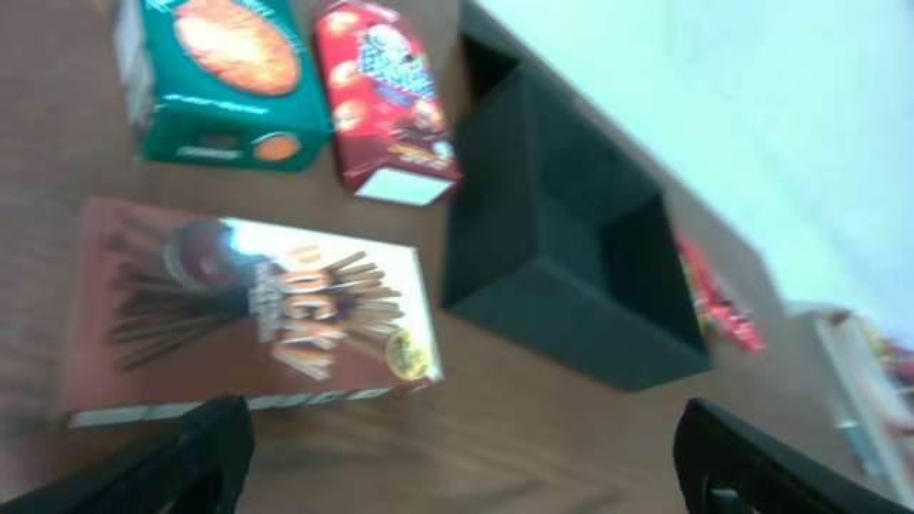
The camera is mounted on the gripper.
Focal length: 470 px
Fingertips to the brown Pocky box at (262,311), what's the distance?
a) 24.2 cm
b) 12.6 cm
b
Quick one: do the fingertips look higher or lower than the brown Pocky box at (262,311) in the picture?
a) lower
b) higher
a
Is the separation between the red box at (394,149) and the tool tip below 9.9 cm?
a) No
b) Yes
a
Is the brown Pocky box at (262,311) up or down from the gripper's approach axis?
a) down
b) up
a
